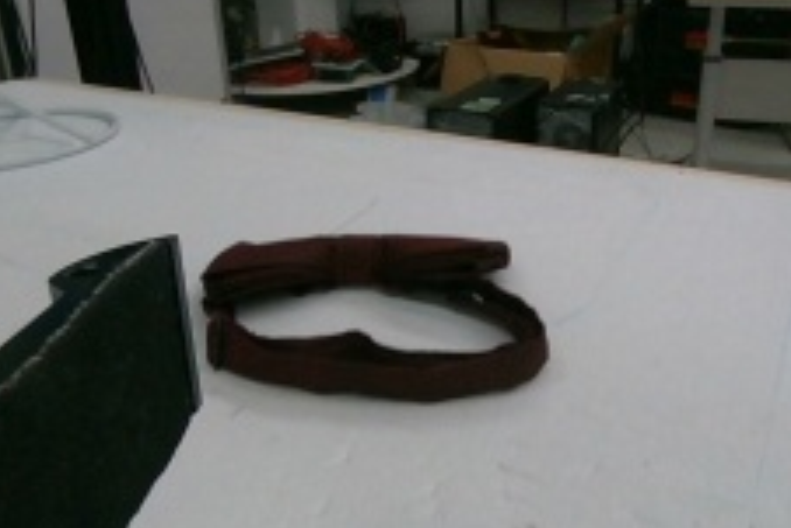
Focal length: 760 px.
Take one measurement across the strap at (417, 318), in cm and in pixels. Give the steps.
Physical span ≈ 11.0 cm
Edges: (211, 318), (540, 318)
Apparent span = 540 − 211 = 329 px
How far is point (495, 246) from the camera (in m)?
0.284
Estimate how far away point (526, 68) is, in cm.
268.0
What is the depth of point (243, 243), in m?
0.323
